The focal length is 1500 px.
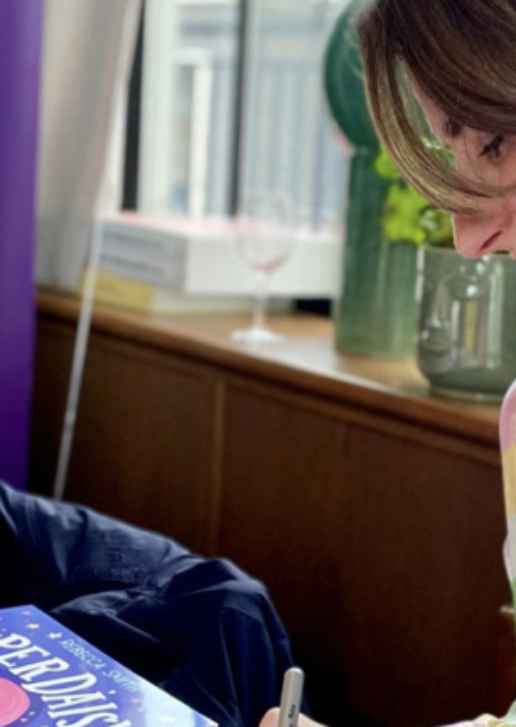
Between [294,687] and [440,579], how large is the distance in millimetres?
1169

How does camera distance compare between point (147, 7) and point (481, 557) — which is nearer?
point (481, 557)

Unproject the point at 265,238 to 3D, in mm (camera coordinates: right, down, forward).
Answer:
(13, -215, 2573)

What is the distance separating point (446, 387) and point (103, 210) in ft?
4.15

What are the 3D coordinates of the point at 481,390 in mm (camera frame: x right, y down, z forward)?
(302, 36, 2016)

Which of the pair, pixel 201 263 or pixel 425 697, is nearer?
pixel 425 697

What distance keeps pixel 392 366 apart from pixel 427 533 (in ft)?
1.12

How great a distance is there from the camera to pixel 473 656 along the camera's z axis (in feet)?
6.54

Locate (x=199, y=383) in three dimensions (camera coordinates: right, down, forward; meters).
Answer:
(-0.10, 0.03, 2.52)

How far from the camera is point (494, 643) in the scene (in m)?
1.95

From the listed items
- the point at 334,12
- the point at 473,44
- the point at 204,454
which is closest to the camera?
the point at 473,44

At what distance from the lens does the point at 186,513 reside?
2560mm

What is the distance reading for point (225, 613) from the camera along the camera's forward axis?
139 cm

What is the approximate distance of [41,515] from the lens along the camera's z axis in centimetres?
167

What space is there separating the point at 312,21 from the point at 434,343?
1.30 metres

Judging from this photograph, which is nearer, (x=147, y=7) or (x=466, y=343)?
(x=466, y=343)

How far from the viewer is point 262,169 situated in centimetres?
332

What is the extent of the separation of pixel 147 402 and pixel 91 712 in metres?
1.61

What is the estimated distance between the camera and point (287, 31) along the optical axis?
10.4ft

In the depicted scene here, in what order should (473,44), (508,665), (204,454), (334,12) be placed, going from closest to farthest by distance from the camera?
1. (473,44)
2. (508,665)
3. (204,454)
4. (334,12)

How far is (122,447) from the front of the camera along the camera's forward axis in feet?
9.00

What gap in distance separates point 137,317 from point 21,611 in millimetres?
1507

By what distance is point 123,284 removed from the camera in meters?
2.84
